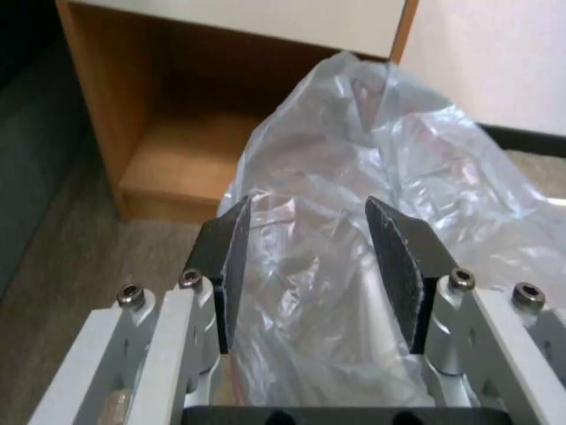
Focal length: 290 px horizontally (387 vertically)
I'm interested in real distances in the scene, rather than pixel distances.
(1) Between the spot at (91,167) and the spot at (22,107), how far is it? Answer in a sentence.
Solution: The distance of the spot at (22,107) from the spot at (91,167) is about 14.7cm.
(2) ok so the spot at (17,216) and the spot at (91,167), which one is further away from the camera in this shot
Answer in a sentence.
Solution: Comparing the spot at (17,216) with the spot at (91,167), the object at greater depth is the spot at (91,167).
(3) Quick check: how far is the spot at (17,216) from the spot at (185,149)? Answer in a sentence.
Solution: From the spot at (17,216) to the spot at (185,149) it is 25.8cm.
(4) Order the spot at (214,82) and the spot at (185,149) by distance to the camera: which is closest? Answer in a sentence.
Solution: Comparing the spot at (214,82) and the spot at (185,149), the smaller distance from the camera belongs to the spot at (185,149).
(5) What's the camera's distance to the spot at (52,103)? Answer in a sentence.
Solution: The spot at (52,103) has a depth from the camera of 47.6cm.
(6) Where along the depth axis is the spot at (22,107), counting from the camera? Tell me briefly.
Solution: The depth of the spot at (22,107) is 41.5cm.
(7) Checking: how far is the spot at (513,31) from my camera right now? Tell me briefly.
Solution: The spot at (513,31) appears at a camera distance of 62.2cm.
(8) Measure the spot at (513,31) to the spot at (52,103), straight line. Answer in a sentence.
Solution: The estimated distance from the spot at (52,103) to the spot at (513,31) is 91.3cm.
